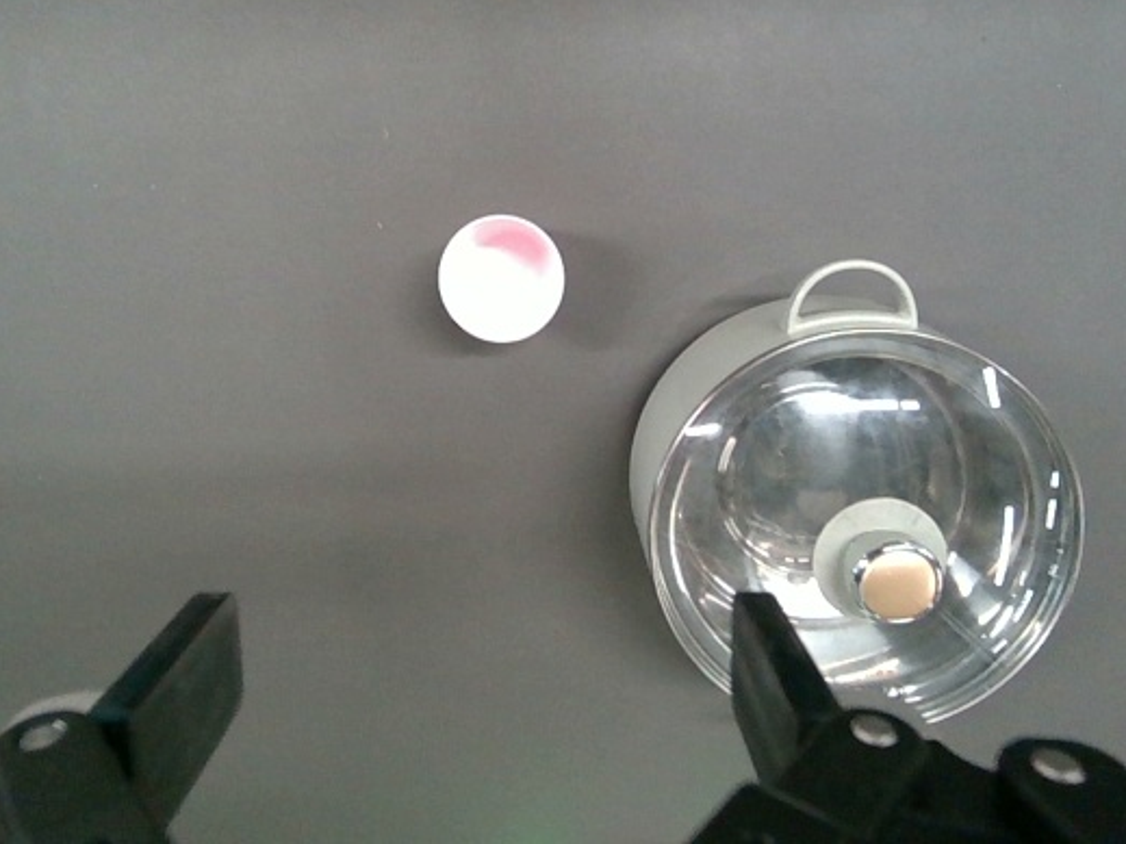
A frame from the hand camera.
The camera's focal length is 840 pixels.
How much distance separates the camera from the pot?
About 43.5 cm from the camera.
Hey, how wide's the cup?
It's about 8.2 cm across.
Looking at this photo, what's the depth of the cup?
Close to 54.8 cm.
